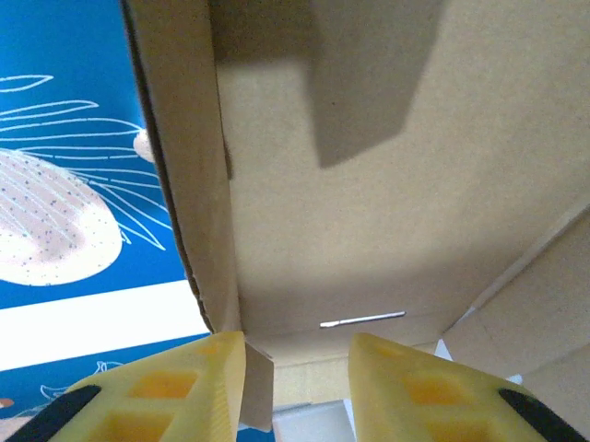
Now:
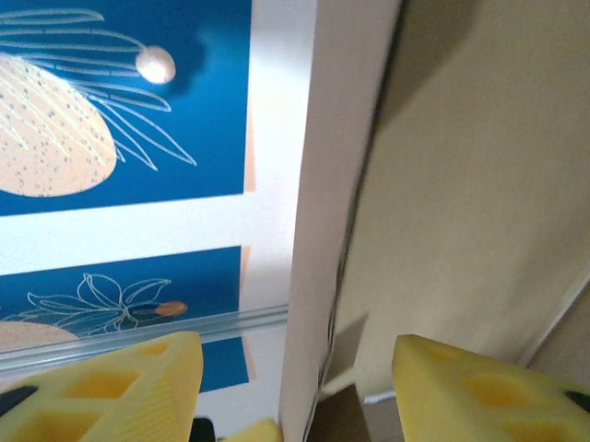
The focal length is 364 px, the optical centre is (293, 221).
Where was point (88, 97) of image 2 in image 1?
[89, 182]
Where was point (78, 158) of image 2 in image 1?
[83, 244]
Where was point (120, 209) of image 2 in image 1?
[130, 292]
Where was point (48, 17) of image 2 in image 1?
[44, 109]
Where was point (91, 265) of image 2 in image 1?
[105, 353]
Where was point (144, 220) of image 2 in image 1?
[156, 302]
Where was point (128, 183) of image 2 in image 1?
[136, 266]
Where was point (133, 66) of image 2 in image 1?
[131, 148]
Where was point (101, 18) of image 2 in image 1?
[95, 105]
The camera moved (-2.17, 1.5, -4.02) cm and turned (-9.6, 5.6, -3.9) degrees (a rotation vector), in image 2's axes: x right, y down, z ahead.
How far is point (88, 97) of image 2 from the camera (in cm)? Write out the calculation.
Match in image 1: (89, 182)
Lens distortion: small
Without the rotation = (89, 182) rotated by (9.6, -5.6, 3.9) degrees = (36, 97)
Parallax in x = 36 − 88 = -52 px
Pixels from centre = 36 − 293 = -257 px
Depth = (focal length × move right − pixels from centre × move ahead) / parallax = (364 × (-2.17) − (-257) × (-4.02)) / (-52) = (-789.88 − 1033.14) / (-52) = -1823.02 / (-52) = 35.1 cm
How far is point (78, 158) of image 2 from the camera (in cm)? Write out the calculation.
Match in image 1: (83, 244)
Lens distortion: small
Without the rotation = (83, 244) rotated by (9.6, -5.6, 3.9) degrees = (32, 166)
Parallax in x = 32 − 78 = -46 px
Pixels from centre = 32 − 293 = -261 px
Depth = (focal length × move right − pixels from centre × move ahead) / parallax = (364 × (-2.17) − (-261) × (-4.02)) / (-46) = (-789.88 − 1049.22) / (-46) = -1839.1 / (-46) = 40.0 cm
